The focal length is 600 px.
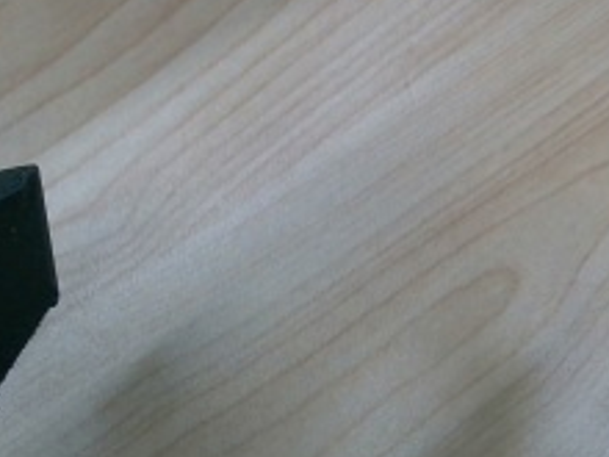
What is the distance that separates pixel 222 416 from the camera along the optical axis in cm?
11.2

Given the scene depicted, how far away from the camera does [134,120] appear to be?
5.42 inches

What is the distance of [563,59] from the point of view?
15.0cm

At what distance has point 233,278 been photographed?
0.403 feet

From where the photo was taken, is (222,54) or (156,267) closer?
(156,267)

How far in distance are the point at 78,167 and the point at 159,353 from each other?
4.6cm

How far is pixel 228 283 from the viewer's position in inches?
4.82

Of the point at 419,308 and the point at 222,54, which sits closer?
the point at 419,308

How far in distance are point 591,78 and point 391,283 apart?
0.076 m

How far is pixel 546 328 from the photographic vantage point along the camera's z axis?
121 mm

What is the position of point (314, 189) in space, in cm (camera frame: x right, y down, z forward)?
(0.2, -0.9, 13.2)

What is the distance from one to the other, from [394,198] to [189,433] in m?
0.064

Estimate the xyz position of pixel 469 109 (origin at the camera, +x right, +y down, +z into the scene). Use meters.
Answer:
(0.039, -0.028, 0.143)

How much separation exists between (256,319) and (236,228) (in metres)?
0.020

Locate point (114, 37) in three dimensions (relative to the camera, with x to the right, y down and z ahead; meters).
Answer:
(-0.048, -0.048, 0.148)

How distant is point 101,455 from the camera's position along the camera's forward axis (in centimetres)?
10.8

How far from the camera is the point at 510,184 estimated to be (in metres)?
0.134

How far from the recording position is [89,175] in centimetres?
13.1

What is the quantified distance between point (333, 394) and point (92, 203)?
6.4 centimetres
